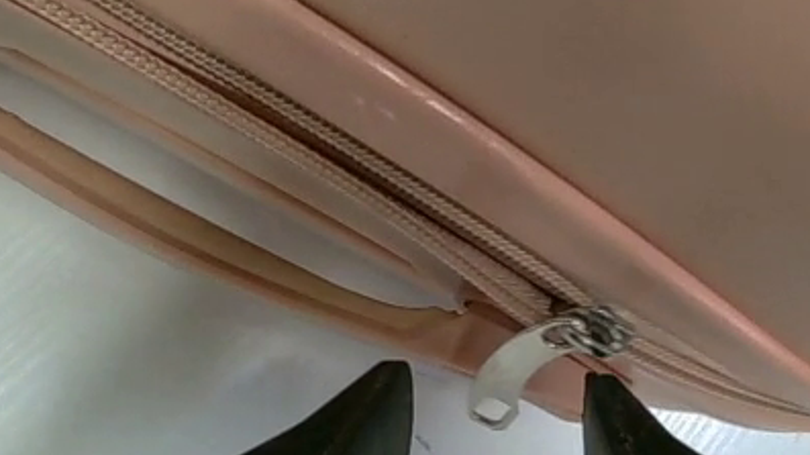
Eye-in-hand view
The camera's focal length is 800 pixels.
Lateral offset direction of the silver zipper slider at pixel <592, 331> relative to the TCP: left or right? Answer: Should be right.
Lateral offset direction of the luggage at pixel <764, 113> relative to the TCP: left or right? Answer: Should be right.
